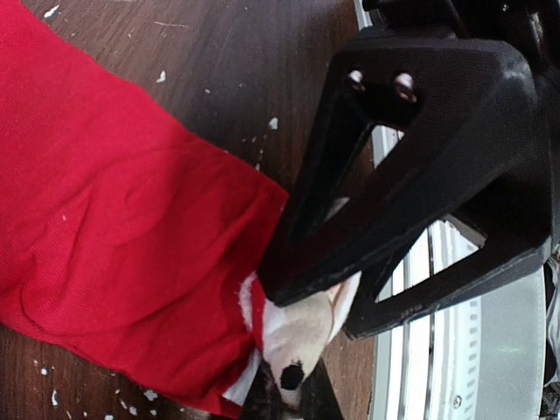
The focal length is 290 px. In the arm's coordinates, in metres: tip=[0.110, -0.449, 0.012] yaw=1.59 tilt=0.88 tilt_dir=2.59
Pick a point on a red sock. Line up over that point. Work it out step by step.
Red sock: pixel (136, 227)
Where the gripper would land: (290, 368)
Gap right in the picture ≈ -0.053 m
Gap up in the picture ≈ 0.044 m
Picture right, in the arm's axes = (cos(yaw), sin(yaw)) = (cos(1.59), sin(1.59)) = (-0.019, 1.000)
Picture up, in the arm's axes = (-sin(yaw), cos(yaw)) = (-1.000, -0.019)
Move = gap right * picture right + gap up * picture up = -0.053 * (-0.019, 1.000) + 0.044 * (-1.000, -0.019) = (-0.043, -0.054) m
Target = tip + move = (0.110, -0.449) + (-0.043, -0.054) = (0.067, -0.503) m
Length of the move = sqrt((-0.043)^2 + (-0.054)^2) = 0.069 m
Lined up before the move (within 0.02 m)? 0.069 >= 0.02, so no
